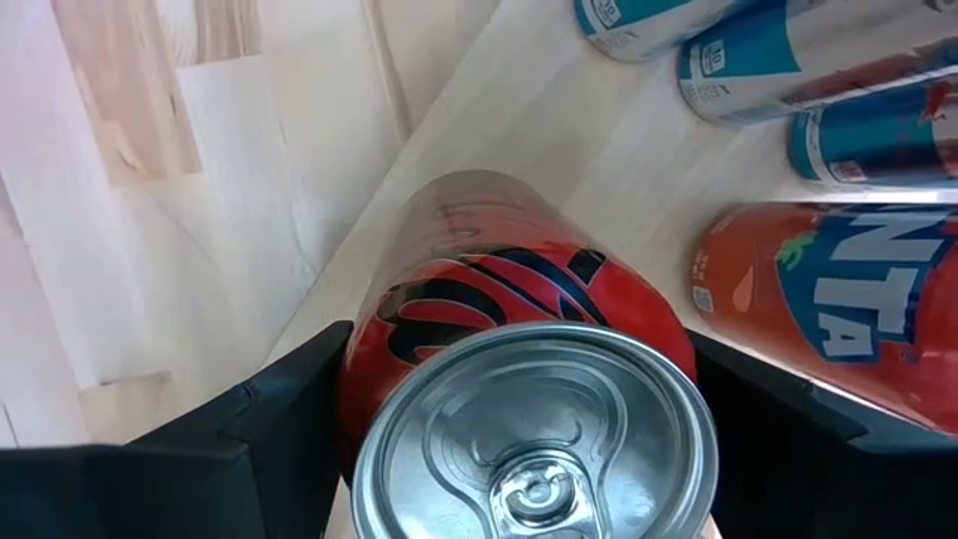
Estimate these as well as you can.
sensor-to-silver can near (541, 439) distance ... 7 cm
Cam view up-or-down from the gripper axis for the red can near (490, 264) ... Up
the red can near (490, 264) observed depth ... 8 cm
